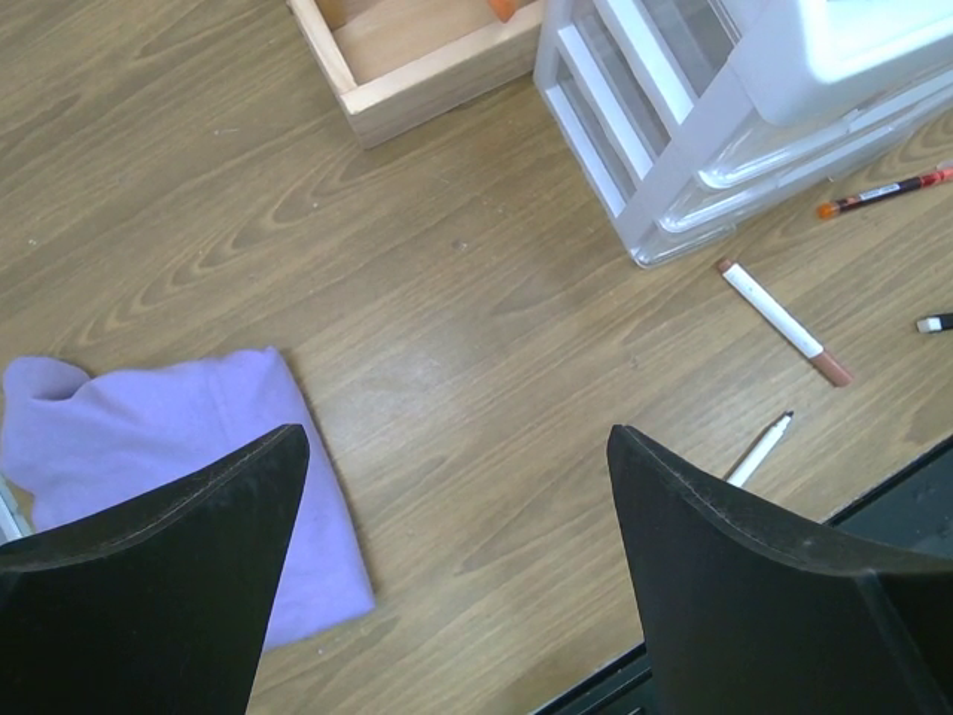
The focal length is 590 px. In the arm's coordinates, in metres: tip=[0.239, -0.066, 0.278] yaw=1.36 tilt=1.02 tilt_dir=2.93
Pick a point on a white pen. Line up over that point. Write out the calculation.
White pen: at (772, 435)
Going straight down, the gripper lands at: (471, 447)
Gap right in the picture ≈ 0.209 m
Gap up in the picture ≈ 0.006 m
Picture right, in the arm's axes = (cos(yaw), sin(yaw)) = (cos(1.36), sin(1.36)) = (0.209, 0.978)
Picture up, in the arm's axes = (-sin(yaw), cos(yaw)) = (-0.978, 0.209)
Move = gap right × picture right + gap up × picture up = 0.209 × (0.209, 0.978) + 0.006 × (-0.978, 0.209) = (0.038, 0.206) m
Goal = tip + move = (0.239, -0.066) + (0.038, 0.206) = (0.277, 0.140) m
Length of the move = √(0.038² + 0.206²) = 0.209 m
Lined up before moving (within 0.02 m)? 0.209 ≥ 0.02, so no
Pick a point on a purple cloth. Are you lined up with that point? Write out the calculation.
Purple cloth: at (87, 443)
Going straight down, the gripper lands at: (471, 447)
Gap right in the picture ≈ -0.243 m
Gap up in the picture ≈ 0.003 m
Picture right, in the arm's axes = (cos(yaw), sin(yaw)) = (cos(1.36), sin(1.36)) = (0.209, 0.978)
Picture up, in the arm's axes = (-sin(yaw), cos(yaw)) = (-0.978, 0.209)
Move = gap right × picture right + gap up × picture up = -0.243 × (0.209, 0.978) + 0.003 × (-0.978, 0.209) = (-0.054, -0.237) m
Goal = tip + move = (0.239, -0.066) + (-0.054, -0.237) = (0.185, -0.303) m
Length of the move = √((-0.054)² + (-0.237)²) = 0.243 m
Lined up (within 0.02 m)? 0.243 ≥ 0.02, so no
